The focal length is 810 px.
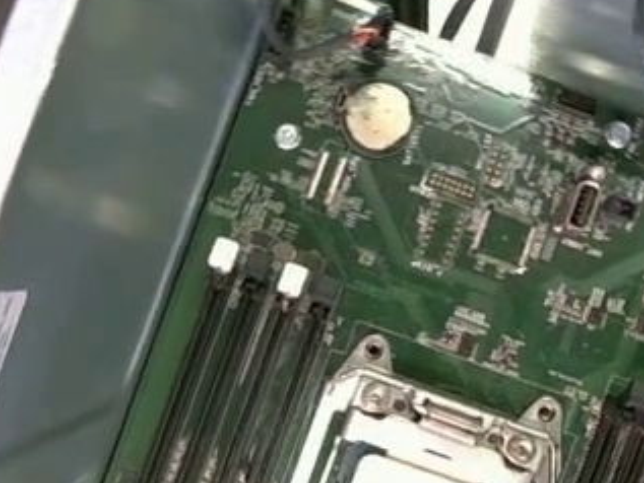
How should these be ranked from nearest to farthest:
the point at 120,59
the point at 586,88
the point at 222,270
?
the point at 120,59, the point at 222,270, the point at 586,88

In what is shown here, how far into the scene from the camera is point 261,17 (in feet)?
0.729

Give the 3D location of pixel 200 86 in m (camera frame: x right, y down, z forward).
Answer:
(-0.030, -0.039, 0.207)

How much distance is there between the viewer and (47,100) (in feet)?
0.323

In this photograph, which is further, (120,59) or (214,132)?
(214,132)

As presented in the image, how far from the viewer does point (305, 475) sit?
0.237 m

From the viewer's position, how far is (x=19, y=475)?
0.567 feet

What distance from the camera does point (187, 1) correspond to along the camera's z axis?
17.6cm

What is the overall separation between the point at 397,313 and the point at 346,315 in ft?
0.050

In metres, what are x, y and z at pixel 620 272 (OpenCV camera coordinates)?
(0.091, 0.010, 0.241)

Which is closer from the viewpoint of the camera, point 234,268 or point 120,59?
point 120,59

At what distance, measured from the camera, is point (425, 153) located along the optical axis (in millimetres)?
245

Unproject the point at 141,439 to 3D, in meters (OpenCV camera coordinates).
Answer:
(-0.054, 0.059, 0.242)

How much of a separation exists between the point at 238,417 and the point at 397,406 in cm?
4.7

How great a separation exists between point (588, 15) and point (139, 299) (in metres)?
0.167

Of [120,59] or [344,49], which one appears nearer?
[120,59]

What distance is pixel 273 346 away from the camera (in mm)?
239

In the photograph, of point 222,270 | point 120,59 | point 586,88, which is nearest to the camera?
point 120,59

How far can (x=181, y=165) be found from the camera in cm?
21.7

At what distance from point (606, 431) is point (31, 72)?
196 millimetres

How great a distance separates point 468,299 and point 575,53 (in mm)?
89

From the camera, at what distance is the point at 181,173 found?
0.724 ft

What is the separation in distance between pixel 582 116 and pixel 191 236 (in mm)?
124
